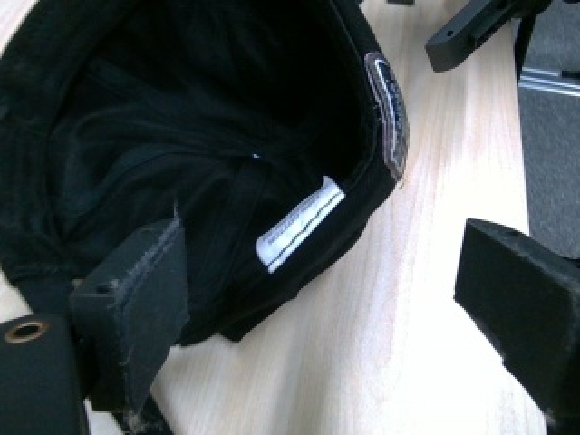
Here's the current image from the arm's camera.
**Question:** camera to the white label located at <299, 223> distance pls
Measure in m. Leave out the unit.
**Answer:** 0.15

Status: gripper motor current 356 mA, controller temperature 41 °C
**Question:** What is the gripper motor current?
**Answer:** The gripper motor current is 356 mA.

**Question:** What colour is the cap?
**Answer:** The cap is black.

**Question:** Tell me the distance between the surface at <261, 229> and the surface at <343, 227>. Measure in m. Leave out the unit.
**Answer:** 0.07

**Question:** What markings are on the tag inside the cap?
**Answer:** Small printed text and dark lines

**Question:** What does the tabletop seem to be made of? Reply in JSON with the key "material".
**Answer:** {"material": "wood or wood-effect laminate"}

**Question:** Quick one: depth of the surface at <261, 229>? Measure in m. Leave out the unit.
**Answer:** 0.20

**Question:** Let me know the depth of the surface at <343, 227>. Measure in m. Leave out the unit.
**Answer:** 0.14

